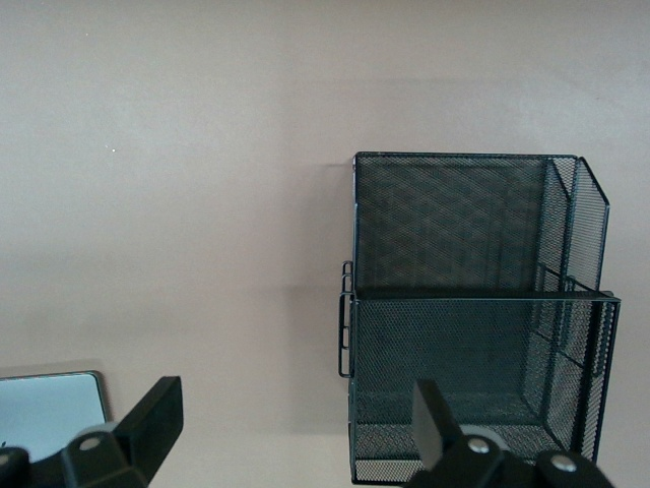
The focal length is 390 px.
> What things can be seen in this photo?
A black mesh basket, part of a flat light-blue object with a dark edge, and two black gripper fingers are in view on a pale surface.
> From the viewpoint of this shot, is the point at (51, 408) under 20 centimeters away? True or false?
false
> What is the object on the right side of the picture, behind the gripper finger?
A black wire mesh basket
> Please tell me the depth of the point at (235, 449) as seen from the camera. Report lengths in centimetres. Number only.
56.1
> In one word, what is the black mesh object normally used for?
Storage
